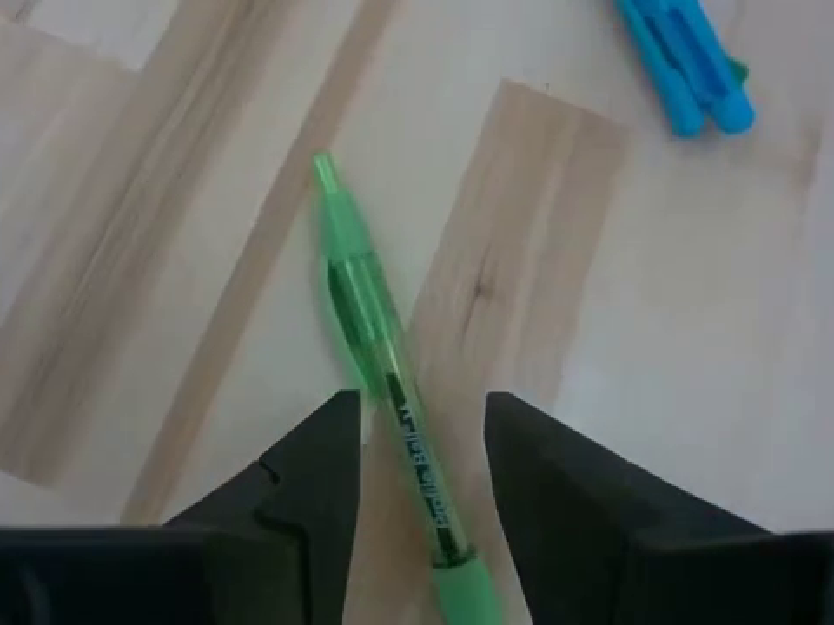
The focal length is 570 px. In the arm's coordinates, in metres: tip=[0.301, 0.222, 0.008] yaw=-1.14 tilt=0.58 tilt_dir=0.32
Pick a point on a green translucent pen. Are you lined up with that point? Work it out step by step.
Green translucent pen: pixel (379, 375)
Going straight down, the gripper lands at: (414, 417)
Error right in the image: about -0.008 m
Error up in the image: about 0.009 m
Image right, in the arm's axes = (cos(yaw), sin(yaw)) = (cos(-1.14), sin(-1.14)) = (0.418, -0.909)
Image up, in the arm's axes = (-sin(yaw), cos(yaw)) = (0.909, 0.418)
Move = error right * image right + error up * image up = -0.008 * (0.418, -0.909) + 0.009 * (0.909, 0.418) = (0.005, 0.011) m
New position = tip + move = (0.301, 0.222) + (0.005, 0.011) = (0.306, 0.233) m
Length of the move = sqrt(0.005^2 + 0.011^2) = 0.012 m
Lined up (within 0.02 m)? 0.012 < 0.02, so yes
